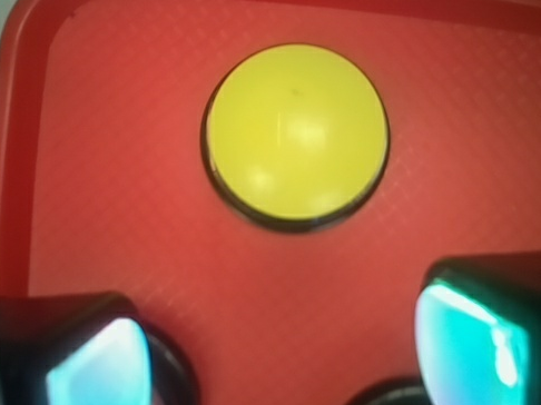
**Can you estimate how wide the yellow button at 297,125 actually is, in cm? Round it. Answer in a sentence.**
The yellow button at 297,125 is approximately 7 centimeters in width.

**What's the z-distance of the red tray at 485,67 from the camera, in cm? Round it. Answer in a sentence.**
The camera is separated from the red tray at 485,67 by 18 centimeters.

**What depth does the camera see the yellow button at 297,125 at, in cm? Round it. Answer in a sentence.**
In camera coordinates, the yellow button at 297,125 has a depth of 14 centimeters.

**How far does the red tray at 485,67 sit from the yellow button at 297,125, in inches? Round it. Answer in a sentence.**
In the real scene, the yellow button at 297,125 and the red tray at 485,67 are separated by 4 inches, point to point.

